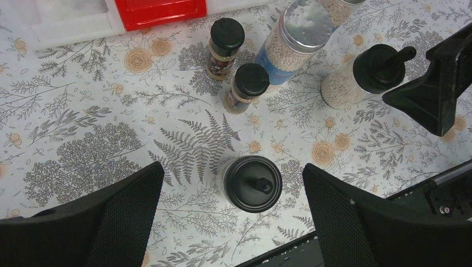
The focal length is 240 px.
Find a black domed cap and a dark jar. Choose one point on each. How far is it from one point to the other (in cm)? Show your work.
Black domed cap: at (251, 76), depth ≈ 27.8 cm
Dark jar: at (226, 33), depth ≈ 27.9 cm
Offset in the image plane ≈ 5.9 cm
Depth offset = 27.9 - 27.8 = 0.1 cm
Straight-line distance = √(offset in the image plane² + depth offset²) = √(5.9² + 0.1²) = 5.9 cm
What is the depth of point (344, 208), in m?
0.093
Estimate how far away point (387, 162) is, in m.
0.417
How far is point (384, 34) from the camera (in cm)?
45.5
